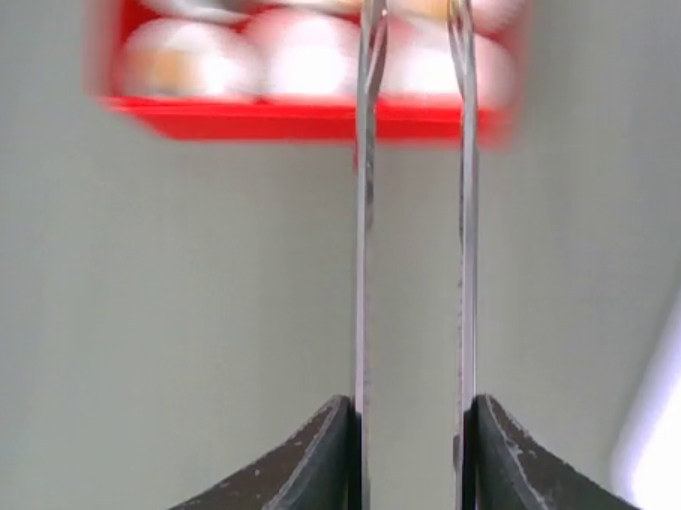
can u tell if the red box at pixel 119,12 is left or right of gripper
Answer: left
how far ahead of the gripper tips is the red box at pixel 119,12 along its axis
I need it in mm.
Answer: 329
